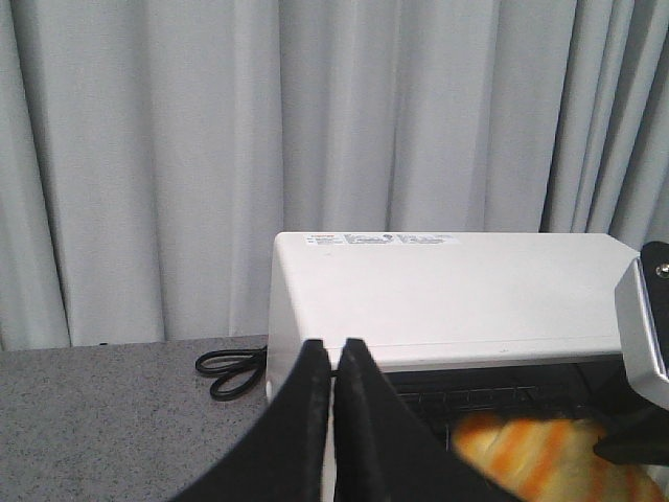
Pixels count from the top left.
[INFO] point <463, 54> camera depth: 0.604 m
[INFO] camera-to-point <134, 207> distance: 0.576 m
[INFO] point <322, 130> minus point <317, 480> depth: 0.558 m
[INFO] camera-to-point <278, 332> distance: 0.428 m
